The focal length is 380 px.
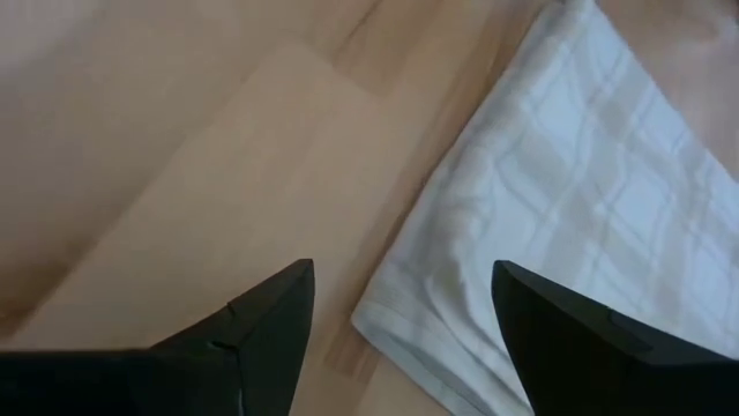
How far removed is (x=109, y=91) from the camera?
0.11 m

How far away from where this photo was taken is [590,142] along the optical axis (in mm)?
208

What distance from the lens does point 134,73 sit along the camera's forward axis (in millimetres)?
116

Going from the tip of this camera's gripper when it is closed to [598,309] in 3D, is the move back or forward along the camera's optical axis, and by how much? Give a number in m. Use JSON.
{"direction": "back", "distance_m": 0.034}

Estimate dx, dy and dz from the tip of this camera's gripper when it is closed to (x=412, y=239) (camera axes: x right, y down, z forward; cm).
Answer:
(0.5, -0.7, 3.3)

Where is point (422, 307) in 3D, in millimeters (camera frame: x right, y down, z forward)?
(18, 35, 136)

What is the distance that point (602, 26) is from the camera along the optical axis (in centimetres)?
23.2

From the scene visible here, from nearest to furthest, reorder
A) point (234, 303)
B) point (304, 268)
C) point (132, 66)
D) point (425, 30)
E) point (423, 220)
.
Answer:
point (234, 303) → point (304, 268) → point (132, 66) → point (423, 220) → point (425, 30)

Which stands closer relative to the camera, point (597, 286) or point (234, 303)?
point (234, 303)

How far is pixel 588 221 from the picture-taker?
7.47 inches

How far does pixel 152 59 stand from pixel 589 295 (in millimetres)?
203

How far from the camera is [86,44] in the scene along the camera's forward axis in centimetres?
11.2

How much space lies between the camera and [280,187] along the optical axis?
0.13m

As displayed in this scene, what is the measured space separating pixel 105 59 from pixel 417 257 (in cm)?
12.0

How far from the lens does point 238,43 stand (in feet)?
0.44

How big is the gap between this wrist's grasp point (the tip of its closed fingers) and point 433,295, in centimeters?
3.4

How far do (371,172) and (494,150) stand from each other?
6.4 centimetres

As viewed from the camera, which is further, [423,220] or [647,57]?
[647,57]

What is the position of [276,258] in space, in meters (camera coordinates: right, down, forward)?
(-0.031, 0.015, 0.121)

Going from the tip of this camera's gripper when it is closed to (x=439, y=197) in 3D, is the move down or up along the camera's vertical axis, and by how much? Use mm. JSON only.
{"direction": "up", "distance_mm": 24}

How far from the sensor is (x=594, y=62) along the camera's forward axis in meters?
0.22

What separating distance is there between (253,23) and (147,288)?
0.10m

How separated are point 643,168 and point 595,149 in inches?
1.85

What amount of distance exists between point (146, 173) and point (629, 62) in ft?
0.93

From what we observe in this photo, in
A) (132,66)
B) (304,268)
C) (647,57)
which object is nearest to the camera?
(304,268)

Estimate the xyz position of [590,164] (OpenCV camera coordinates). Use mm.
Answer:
(119, -25, 203)
